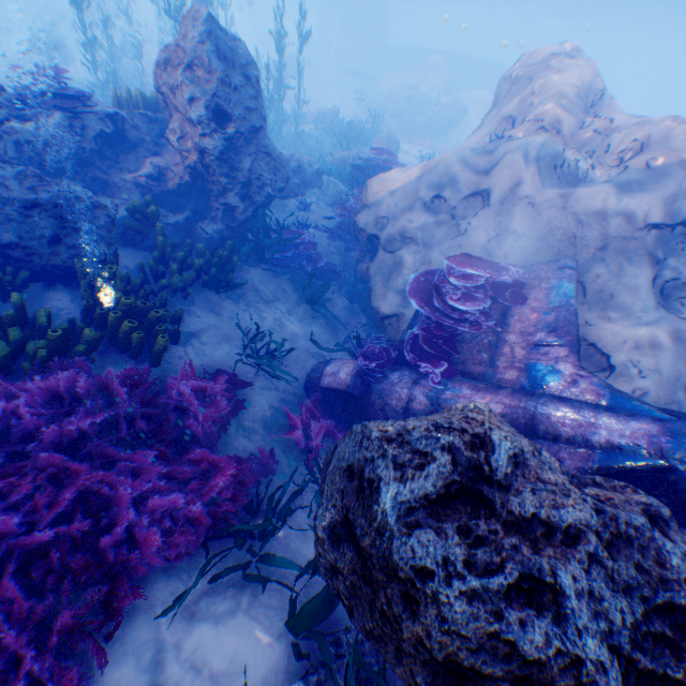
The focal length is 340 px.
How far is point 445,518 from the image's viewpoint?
2.15 m

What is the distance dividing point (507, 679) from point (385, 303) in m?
5.82

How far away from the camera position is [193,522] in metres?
3.71

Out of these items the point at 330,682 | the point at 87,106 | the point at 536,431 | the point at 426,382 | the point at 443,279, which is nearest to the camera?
the point at 330,682

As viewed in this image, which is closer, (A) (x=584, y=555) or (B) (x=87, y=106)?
(A) (x=584, y=555)

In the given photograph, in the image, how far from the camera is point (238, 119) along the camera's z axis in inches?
286

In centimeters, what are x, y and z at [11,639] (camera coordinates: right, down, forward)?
(-218, 195, 225)

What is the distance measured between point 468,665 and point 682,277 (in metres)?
6.39

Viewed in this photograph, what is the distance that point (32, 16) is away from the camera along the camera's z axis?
3175 centimetres

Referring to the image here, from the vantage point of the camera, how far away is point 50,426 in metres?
3.54

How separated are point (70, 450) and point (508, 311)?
18.9 ft

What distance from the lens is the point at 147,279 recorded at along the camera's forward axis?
21.2 ft

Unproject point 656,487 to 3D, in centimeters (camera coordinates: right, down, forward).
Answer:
(286, 132, 313)

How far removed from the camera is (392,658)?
6.84 feet

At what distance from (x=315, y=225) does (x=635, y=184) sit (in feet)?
24.2

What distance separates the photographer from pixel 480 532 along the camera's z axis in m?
2.07

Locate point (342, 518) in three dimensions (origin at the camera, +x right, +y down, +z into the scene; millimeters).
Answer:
(-4, 1272, 2490)

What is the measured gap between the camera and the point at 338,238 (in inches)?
406

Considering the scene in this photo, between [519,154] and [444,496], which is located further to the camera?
[519,154]

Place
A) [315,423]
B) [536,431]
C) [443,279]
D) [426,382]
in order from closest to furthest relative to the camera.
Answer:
[536,431], [426,382], [443,279], [315,423]

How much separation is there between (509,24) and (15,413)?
259 ft

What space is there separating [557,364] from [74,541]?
17.2ft

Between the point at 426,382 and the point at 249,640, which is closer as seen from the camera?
the point at 249,640
